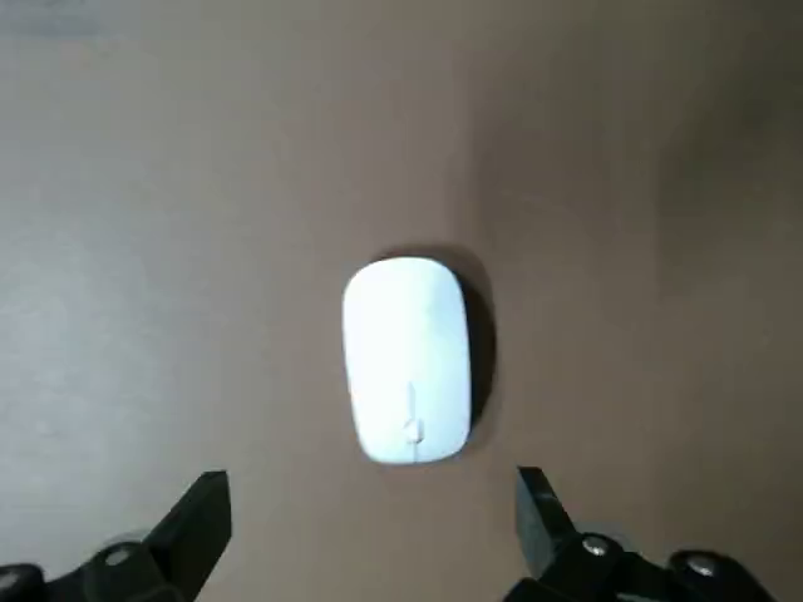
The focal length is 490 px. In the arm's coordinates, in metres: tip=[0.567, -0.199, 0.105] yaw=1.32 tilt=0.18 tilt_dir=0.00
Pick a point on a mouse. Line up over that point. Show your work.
Mouse: pixel (405, 325)
Going straight down, the gripper lands at: (378, 367)
Offset right in the image ≈ 0.013 m
Offset up in the image ≈ 0.022 m
Image right, in the arm's axes = (cos(yaw), sin(yaw)) = (cos(1.32), sin(1.32)) = (0.248, 0.969)
Image up, in the arm's axes = (-sin(yaw), cos(yaw)) = (-0.969, 0.248)
Move = offset right · image right + offset up · image up = 0.013 · (0.248, 0.969) + 0.022 · (-0.969, 0.248) = (-0.018, 0.018) m
Target = tip + move = (0.567, -0.199) + (-0.018, 0.018) = (0.549, -0.181) m
Length of the move = √((-0.018)² + 0.018²) = 0.025 m
Lined up already (within 0.02 m)? 0.025 ≥ 0.02, so no
